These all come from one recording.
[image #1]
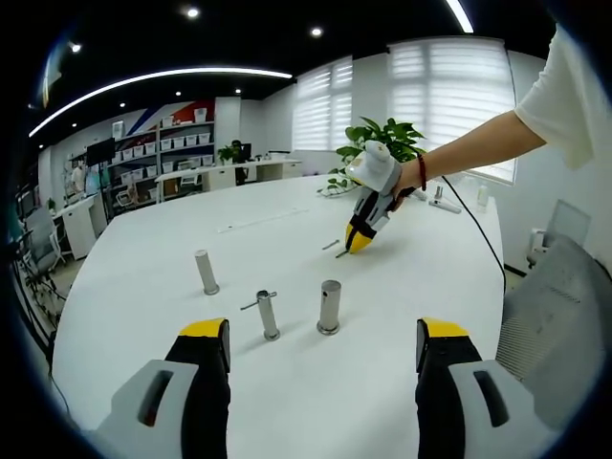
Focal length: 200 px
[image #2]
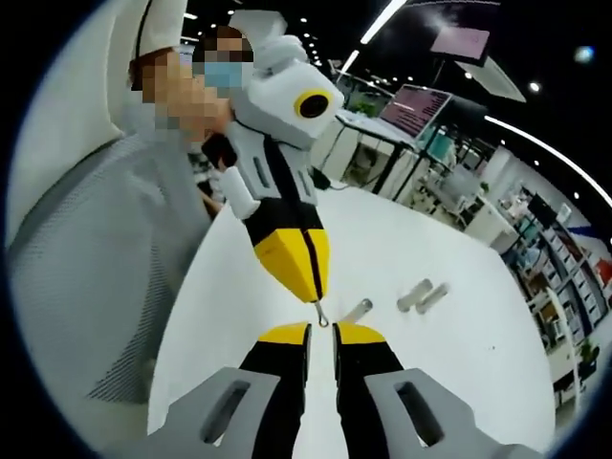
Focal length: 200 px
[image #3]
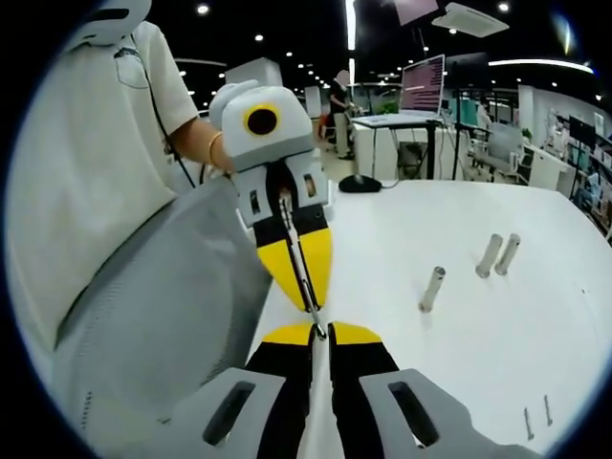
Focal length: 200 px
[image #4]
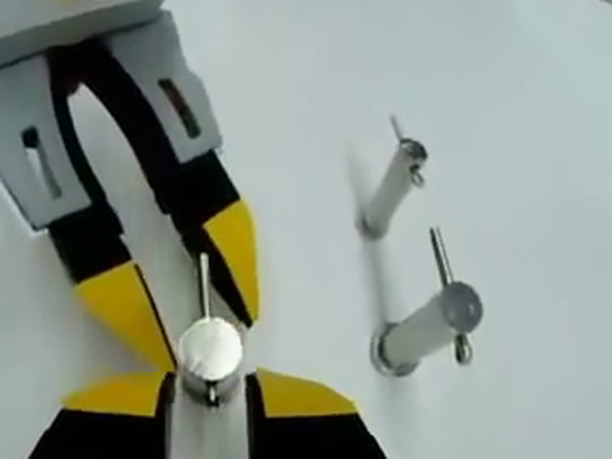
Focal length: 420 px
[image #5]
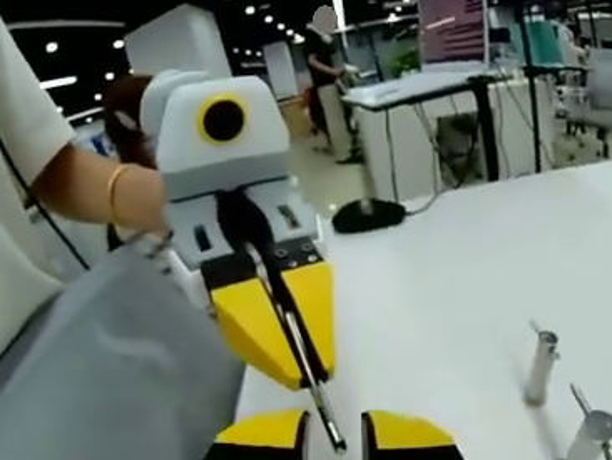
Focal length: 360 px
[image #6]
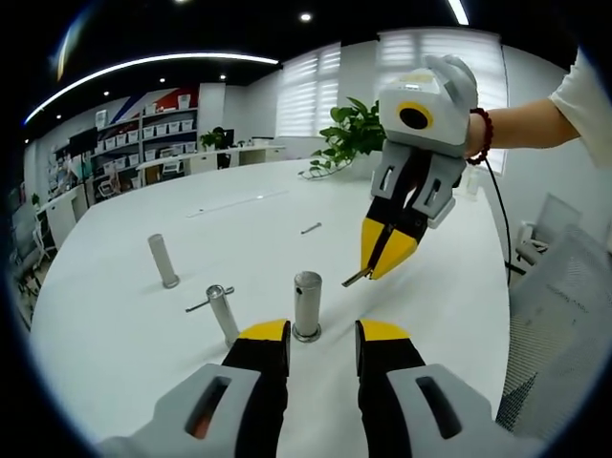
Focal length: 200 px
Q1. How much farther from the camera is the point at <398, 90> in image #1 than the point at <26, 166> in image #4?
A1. 198 cm

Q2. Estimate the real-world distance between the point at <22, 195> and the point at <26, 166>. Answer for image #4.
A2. 1 cm

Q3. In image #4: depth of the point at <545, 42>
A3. 39 cm

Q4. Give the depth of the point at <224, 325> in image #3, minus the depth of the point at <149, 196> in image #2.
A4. 5 cm

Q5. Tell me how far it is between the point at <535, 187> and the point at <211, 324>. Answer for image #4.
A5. 25 cm

